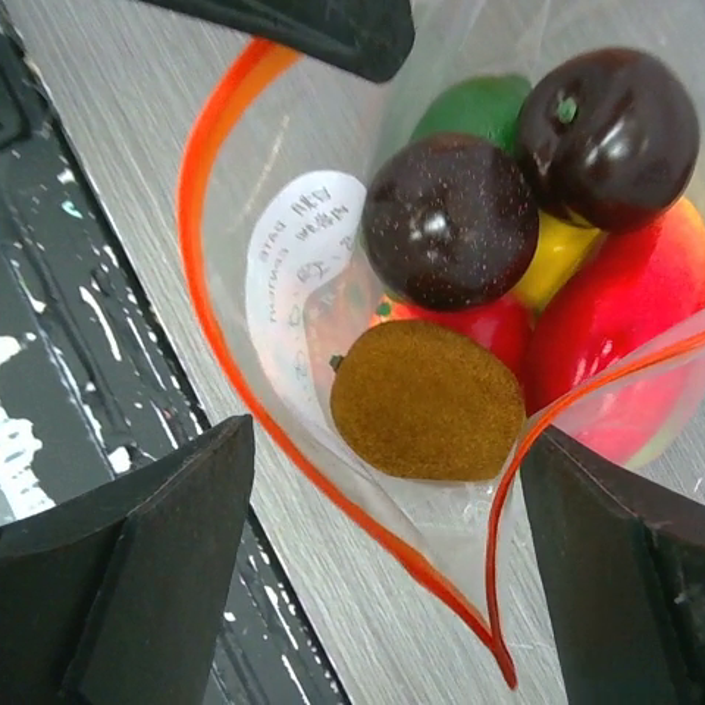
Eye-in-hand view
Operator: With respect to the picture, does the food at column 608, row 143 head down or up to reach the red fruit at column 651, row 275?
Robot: Down.
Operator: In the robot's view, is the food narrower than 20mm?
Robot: No.
